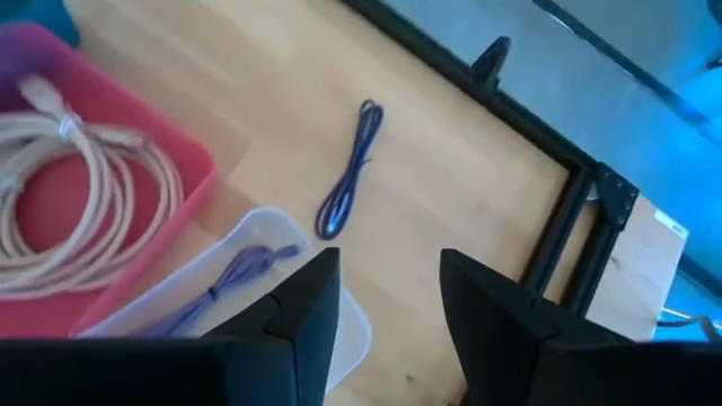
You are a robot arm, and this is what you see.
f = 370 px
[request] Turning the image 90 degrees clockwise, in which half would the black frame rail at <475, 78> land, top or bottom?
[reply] Bottom.
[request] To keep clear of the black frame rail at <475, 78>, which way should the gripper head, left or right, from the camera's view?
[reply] Left.
